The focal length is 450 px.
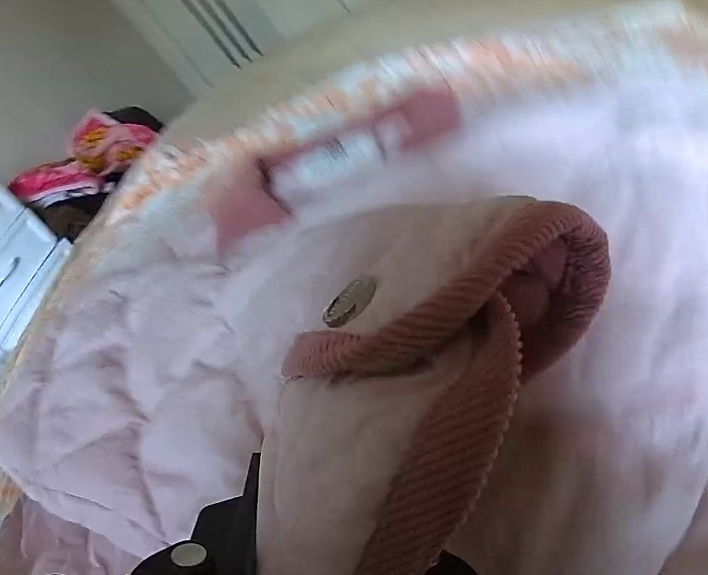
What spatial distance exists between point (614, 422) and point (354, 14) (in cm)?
139.6

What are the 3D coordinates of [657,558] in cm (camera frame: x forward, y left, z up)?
(9.8, -9.9, -7.8)

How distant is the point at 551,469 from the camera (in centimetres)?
14.0

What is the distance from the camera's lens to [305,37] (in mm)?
1268

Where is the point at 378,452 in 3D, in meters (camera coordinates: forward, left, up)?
(0.069, -0.004, -0.026)

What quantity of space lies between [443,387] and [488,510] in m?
0.096

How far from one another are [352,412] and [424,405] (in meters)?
0.013

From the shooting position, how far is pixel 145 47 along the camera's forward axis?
271.0cm

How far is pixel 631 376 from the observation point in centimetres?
14.7

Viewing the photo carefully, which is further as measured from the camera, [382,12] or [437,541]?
[382,12]

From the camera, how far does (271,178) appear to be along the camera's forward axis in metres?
0.423

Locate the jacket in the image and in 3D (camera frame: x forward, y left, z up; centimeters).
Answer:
(328,476), at (7.1, 0.4, -3.2)

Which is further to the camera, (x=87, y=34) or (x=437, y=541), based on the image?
(x=87, y=34)

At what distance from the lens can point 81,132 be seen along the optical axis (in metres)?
1.950

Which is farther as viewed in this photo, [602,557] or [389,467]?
[602,557]

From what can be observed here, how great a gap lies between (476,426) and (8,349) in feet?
5.195

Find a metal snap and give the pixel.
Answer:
(348, 305)

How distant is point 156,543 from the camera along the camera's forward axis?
0.179m

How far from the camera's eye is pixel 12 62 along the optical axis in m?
1.659
